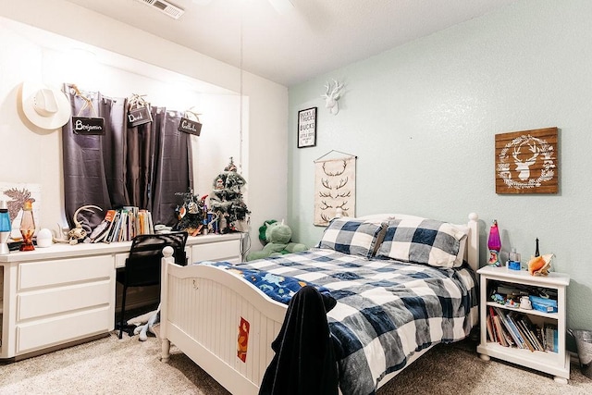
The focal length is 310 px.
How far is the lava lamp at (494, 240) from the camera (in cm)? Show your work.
Opposite edges: (494, 220), (494, 266)
Physical size ≈ 34.9 cm
Size in the image = 266 − 220 = 46 px
Depth = focal length × physical size / size in the image = 310 × 34.9 / 46 = 235.2 cm
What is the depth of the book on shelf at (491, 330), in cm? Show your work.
Opposite edges: (487, 314), (493, 342)
Physical size ≈ 19.9 cm
Size in the image = √((493 − 487)² + (342 − 314)²) = 29 px
Depth = focal length × physical size / size in the image = 310 × 19.9 / 29 = 212.7 cm
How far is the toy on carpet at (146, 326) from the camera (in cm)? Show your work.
Opposite edges: (160, 304), (139, 340)
Physical size ≈ 33.4 cm
Size in the image = √((160 − 139)² + (340 − 304)²) = 42 px
Depth = focal length × physical size / size in the image = 310 × 33.4 / 42 = 246.5 cm
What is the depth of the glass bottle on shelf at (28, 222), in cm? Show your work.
Opposite edges: (27, 200), (27, 251)
Physical size ≈ 36.3 cm
Size in the image = 251 − 200 = 51 px
Depth = focal length × physical size / size in the image = 310 × 36.3 / 51 = 220.6 cm
